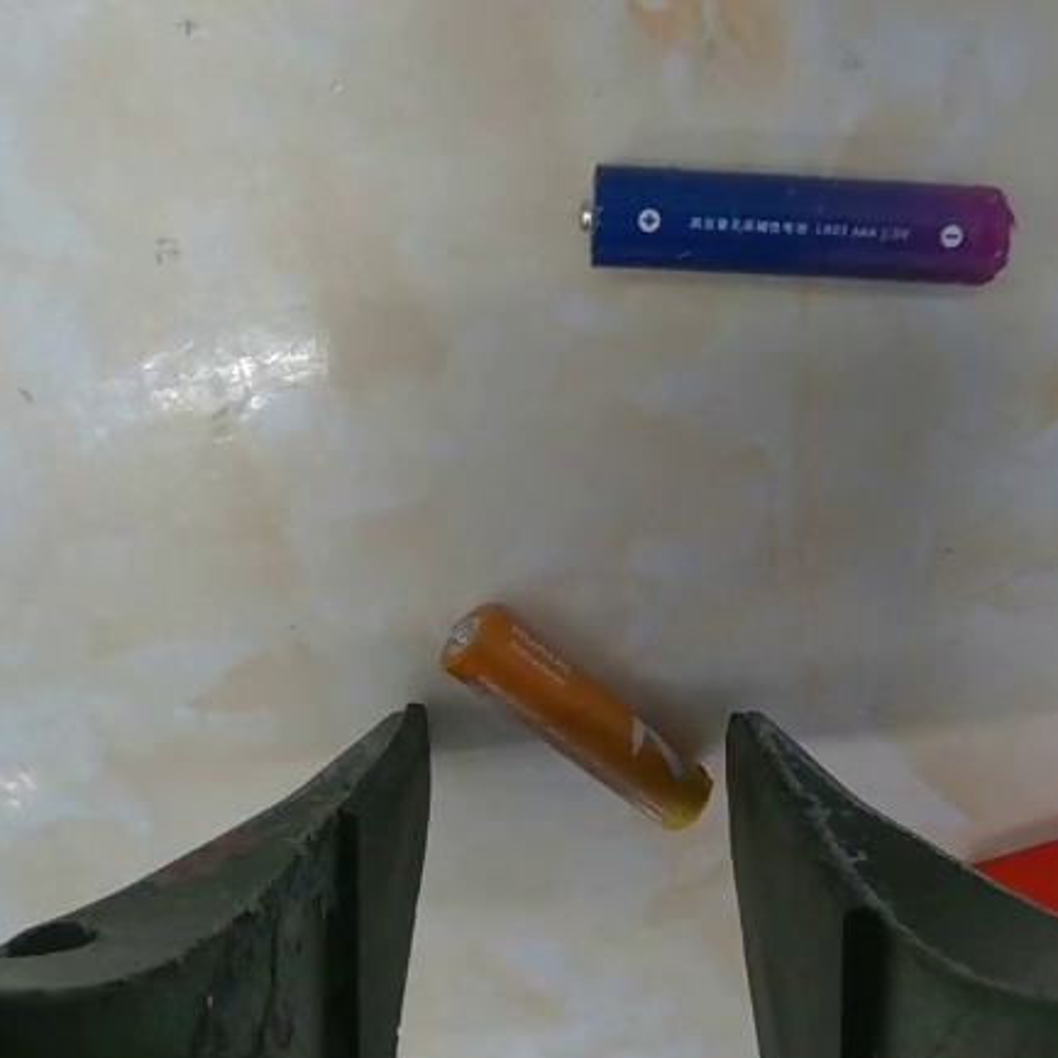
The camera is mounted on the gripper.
The length of the purple battery near (714, 221) is what? Answer: 4.4 cm
Guess the length of the orange-brown battery near (499, 660). Answer: 4.4 cm
Looking at the orange-brown battery near (499, 660), how wide is it? Answer: 1.1 cm
Which one is less deep in the scene, the purple battery near (714, 221) or the orange-brown battery near (499, 660)? Answer: the purple battery
